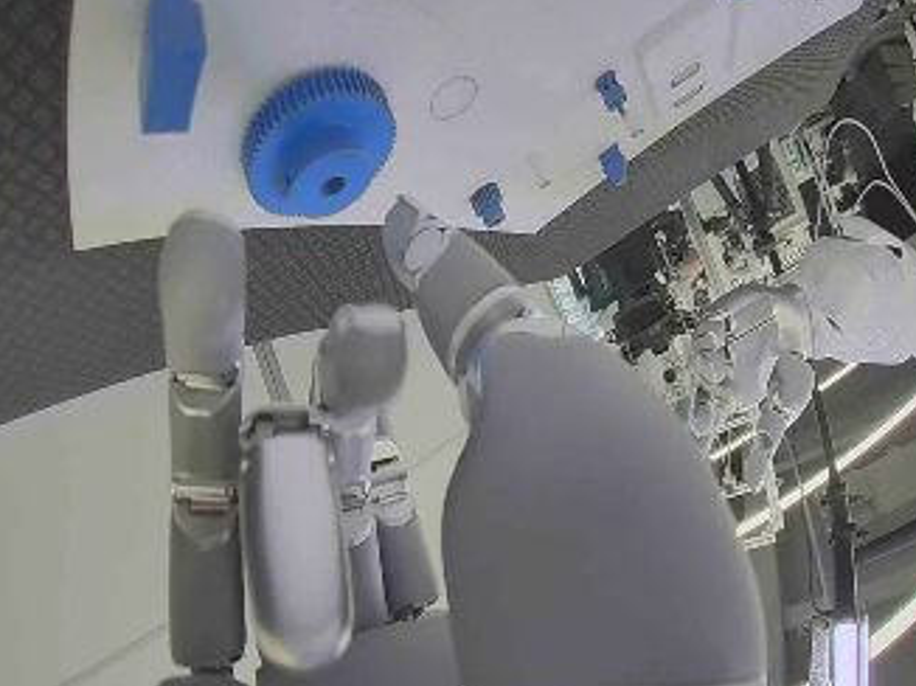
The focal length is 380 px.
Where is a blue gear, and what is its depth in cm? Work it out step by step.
Position in the image: (321, 139)
Edges: (318, 71), (318, 215)
Size in the image = 215 - 71 = 144 px
Physical size ≈ 4.7 cm
Distance = focal length · physical size / size in the image = 380 · 4.7 / 144 = 12.4 cm
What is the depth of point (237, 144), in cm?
11.5
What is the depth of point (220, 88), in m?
0.091
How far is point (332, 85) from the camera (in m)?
0.108
